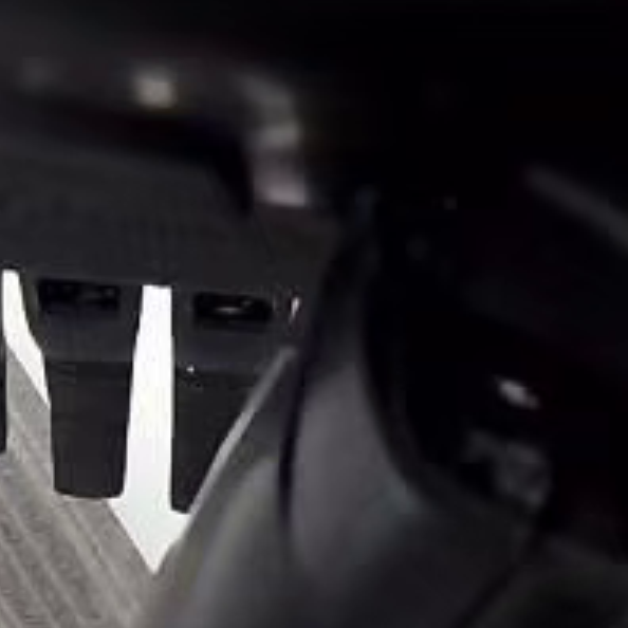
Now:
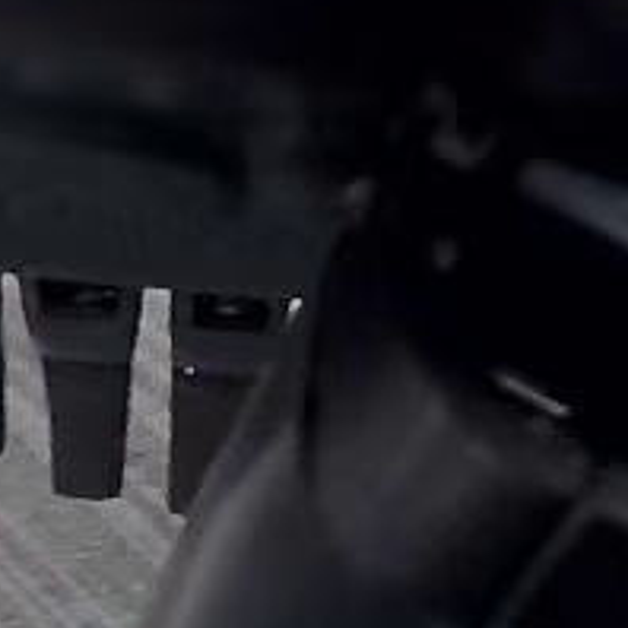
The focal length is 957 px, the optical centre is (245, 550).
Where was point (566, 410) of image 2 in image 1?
on the gripper
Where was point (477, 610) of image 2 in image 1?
on the gripper
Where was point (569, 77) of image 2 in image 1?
on the gripper
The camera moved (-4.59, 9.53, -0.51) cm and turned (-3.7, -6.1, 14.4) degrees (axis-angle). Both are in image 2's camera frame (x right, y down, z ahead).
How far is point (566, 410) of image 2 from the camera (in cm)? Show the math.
Same point in image 1: it moves with the camera, so can't triangulate
Depth ~ 5.1 cm
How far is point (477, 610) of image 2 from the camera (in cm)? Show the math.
Same point in image 1: it moves with the camera, so can't triangulate
Depth ~ 5.2 cm
